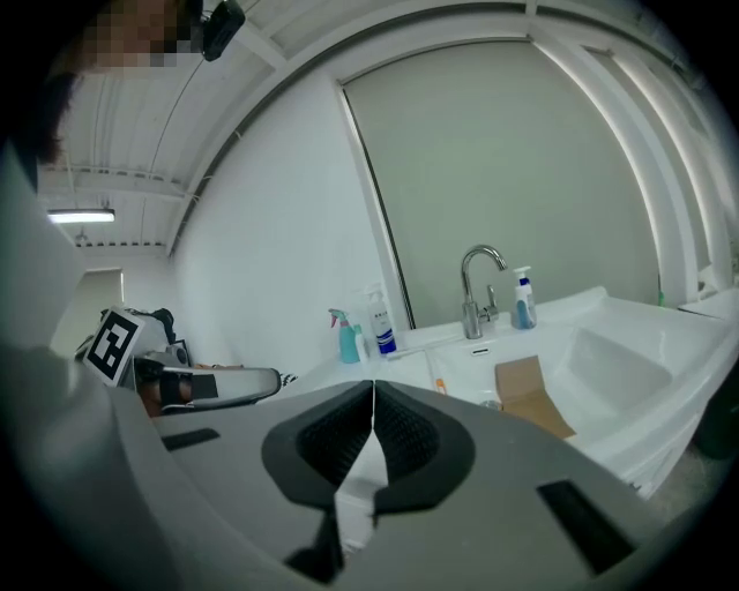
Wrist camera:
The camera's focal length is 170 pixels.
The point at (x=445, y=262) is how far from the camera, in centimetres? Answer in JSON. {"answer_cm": 73.1}
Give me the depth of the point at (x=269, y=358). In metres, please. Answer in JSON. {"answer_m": 0.986}
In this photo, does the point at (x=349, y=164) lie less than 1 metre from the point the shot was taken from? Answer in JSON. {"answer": true}
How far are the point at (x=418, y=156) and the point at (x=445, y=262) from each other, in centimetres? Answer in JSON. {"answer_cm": 55.3}
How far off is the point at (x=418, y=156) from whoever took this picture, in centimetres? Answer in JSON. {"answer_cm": 71.7}
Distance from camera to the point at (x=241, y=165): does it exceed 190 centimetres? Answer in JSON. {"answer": false}
